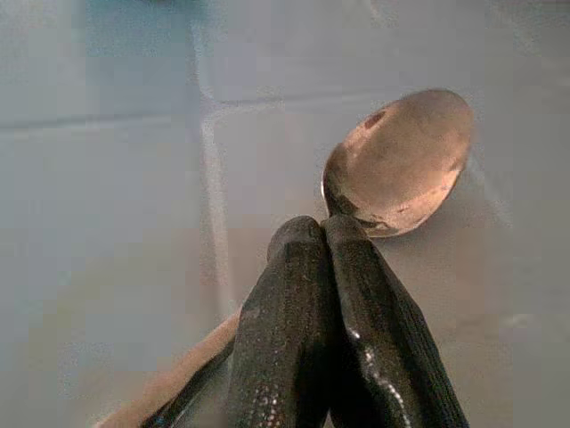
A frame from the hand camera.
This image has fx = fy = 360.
Which has more distance from the camera: point [233, 55] or point [148, 283]?
point [233, 55]

I'd like the distance from the camera to point [237, 102]. I need it in mm.
~135mm

Next, the distance between point [237, 102] and point [148, 283]. I need it in mm.
~75mm

Does point [123, 408] or point [264, 181] sit farther from the camera?
point [264, 181]

